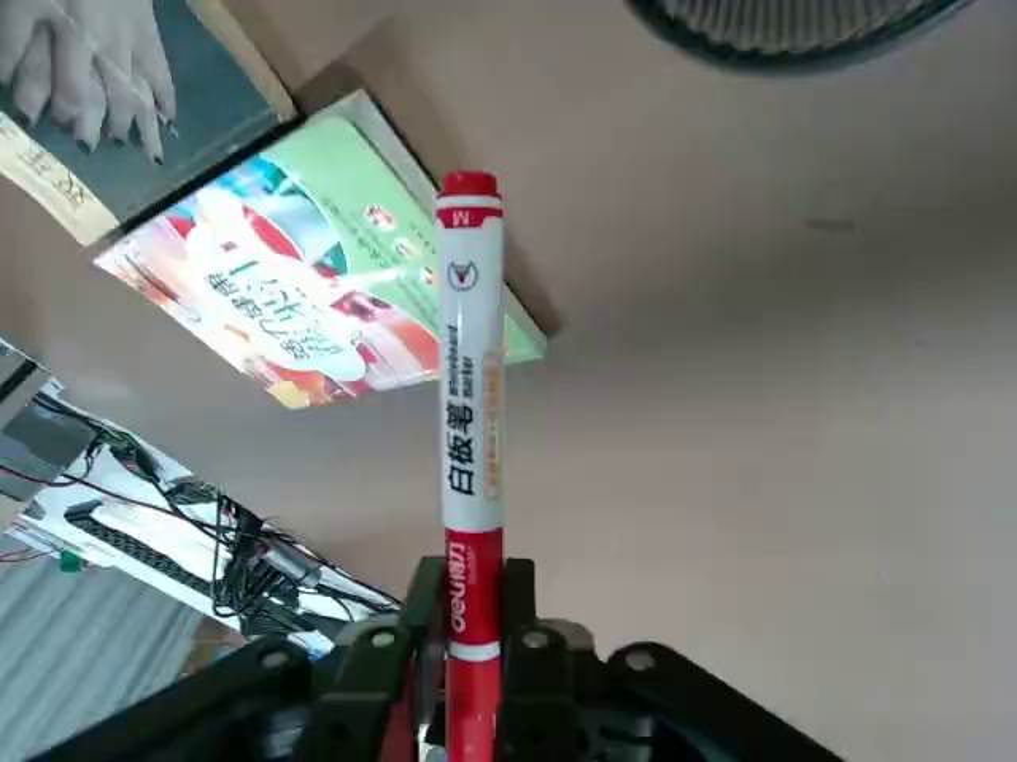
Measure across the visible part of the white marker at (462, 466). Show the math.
Actual size ≈ 1.2 cm
Opposite edges: (442, 467), (500, 466)
Apparent size = √((500 - 442)² + (467 - 466)²) = 58 px
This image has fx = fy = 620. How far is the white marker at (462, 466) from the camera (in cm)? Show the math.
Depth = focal length · actual size / apparent size = 620 · 1.2 / 58 = 12.8 cm
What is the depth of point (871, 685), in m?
0.637
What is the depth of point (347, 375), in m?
0.436
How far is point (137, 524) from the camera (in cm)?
88.7
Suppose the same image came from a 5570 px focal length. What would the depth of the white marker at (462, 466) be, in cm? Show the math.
Depth = focal length · actual size / apparent size = 5570 · 1.2 / 58 = 115.2 cm
